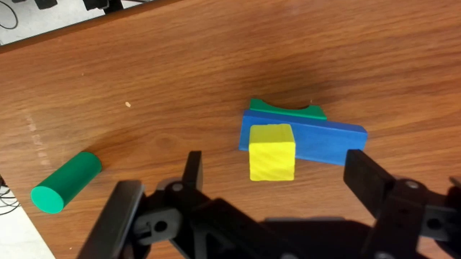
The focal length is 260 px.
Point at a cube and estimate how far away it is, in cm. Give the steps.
Position in the image: (273, 160)
Edge pixels: (272, 124), (272, 181)
Size in the image = 181 - 124 = 57 px
True size: about 3.8 cm
Depth = focal length * true size / size in the image = 260 * 3.8 / 57 = 17.3 cm
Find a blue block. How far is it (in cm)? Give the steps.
Position in the image: (322, 141)
Edge pixels: (300, 158), (306, 118)
Size in the image = sqrt((306 - 300)^2 + (158 - 118)^2) = 40 px
True size: about 3.0 cm
Depth = focal length * true size / size in the image = 260 * 3.0 / 40 = 19.5 cm
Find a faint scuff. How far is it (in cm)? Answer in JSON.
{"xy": [37, 140], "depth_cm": 27.6}
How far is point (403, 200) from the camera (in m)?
0.099
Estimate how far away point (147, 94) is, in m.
0.238
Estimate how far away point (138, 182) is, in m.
0.113
